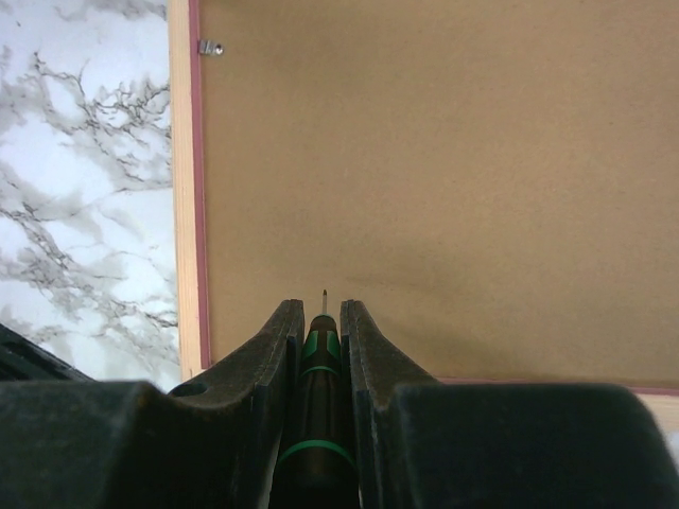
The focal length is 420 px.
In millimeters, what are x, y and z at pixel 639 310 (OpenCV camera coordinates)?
(140, 25, 194)

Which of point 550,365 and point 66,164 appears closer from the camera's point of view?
point 550,365

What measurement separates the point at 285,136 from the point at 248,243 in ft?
0.23

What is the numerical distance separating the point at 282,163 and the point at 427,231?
0.311 feet

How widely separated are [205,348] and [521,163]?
0.693 ft

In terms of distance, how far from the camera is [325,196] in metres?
0.24

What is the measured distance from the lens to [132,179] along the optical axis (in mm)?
298

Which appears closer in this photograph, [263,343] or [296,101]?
[263,343]

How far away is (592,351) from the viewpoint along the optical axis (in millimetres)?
199

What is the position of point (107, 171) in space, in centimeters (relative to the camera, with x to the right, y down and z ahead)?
(-17.4, -6.3, 30.6)

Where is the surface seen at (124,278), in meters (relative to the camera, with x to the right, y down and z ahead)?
(-0.159, 0.016, 0.302)

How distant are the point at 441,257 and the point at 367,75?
109 mm

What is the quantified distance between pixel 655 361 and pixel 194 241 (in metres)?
0.26

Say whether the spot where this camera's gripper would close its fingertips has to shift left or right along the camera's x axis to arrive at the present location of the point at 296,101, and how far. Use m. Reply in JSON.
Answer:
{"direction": "left", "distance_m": 0.021}

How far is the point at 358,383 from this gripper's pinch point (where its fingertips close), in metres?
0.07

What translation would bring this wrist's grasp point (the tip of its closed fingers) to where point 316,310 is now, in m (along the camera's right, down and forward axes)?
(-0.009, 0.011, 0.093)

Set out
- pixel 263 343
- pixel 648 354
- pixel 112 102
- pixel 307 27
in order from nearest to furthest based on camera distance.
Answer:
pixel 263 343, pixel 648 354, pixel 307 27, pixel 112 102

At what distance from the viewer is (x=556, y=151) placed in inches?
7.96

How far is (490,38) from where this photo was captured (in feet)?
0.69

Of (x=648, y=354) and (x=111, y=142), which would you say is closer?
(x=648, y=354)

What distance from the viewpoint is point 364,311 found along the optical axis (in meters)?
0.13

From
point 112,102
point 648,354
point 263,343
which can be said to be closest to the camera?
point 263,343

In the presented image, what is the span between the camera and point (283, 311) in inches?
5.18

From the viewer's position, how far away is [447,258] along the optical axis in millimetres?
218

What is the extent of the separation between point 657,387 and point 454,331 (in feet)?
0.31

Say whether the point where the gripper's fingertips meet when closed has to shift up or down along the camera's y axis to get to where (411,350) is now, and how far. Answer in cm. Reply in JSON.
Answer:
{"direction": "down", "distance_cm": 3.1}

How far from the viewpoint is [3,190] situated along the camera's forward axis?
13.45 inches
